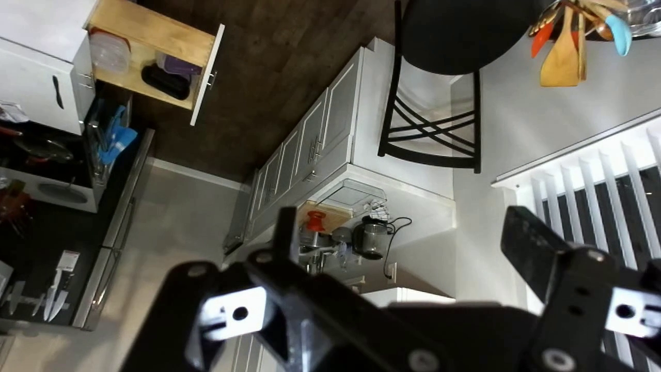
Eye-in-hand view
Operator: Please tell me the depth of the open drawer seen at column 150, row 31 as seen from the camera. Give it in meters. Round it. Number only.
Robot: 1.6
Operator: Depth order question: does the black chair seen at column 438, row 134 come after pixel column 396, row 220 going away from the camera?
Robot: No
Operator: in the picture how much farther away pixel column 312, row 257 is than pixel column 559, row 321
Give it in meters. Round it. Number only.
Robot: 3.2
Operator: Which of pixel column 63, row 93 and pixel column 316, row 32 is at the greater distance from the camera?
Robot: pixel column 316, row 32
